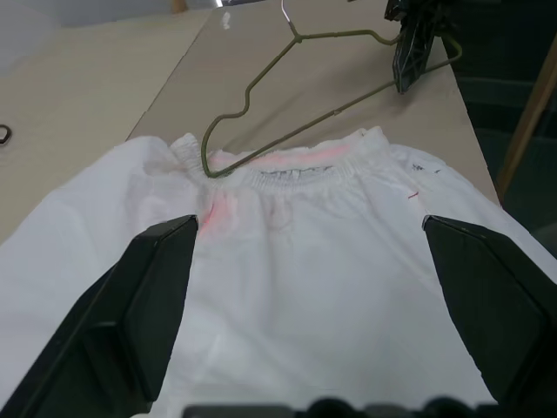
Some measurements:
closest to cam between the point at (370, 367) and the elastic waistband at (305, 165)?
point at (370, 367)
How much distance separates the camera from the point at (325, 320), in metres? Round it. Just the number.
0.23
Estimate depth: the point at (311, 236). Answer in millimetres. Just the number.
275
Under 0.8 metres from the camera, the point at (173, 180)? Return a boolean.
true
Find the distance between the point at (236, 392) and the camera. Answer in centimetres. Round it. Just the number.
21
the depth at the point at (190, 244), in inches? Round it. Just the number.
4
